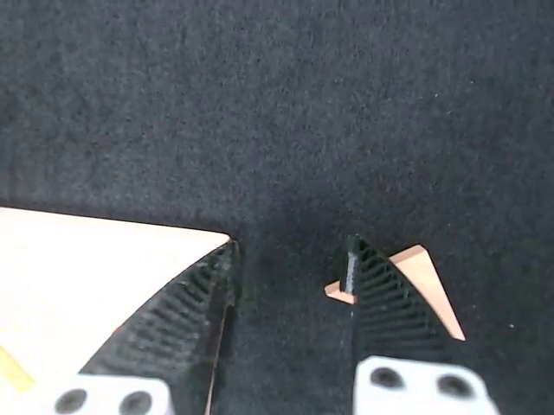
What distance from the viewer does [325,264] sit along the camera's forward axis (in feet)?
0.443

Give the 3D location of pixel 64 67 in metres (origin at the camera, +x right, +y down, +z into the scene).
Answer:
(-0.067, -0.044, 0.128)

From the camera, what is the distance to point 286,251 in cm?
13.5

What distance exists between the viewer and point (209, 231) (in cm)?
13.4

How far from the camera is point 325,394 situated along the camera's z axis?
141mm

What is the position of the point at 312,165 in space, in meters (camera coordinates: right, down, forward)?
(0.013, -0.012, 0.131)

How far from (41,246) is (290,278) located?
3.33 inches

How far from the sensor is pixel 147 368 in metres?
0.084

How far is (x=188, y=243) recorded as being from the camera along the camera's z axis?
130 mm

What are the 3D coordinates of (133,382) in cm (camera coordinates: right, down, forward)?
(-2.8, 3.7, 8.0)

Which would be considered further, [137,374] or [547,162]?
[547,162]

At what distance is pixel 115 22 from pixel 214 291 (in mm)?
90

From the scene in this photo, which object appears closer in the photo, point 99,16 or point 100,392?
point 100,392

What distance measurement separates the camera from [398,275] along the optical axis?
11.1cm

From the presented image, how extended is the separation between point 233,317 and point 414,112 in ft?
0.303

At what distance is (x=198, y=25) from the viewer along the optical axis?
12.5 cm

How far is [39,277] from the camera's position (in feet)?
0.440

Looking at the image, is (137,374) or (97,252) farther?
(97,252)

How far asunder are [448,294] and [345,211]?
0.046 meters

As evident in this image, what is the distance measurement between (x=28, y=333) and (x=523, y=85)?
186 millimetres

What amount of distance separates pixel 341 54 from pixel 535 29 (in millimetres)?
62
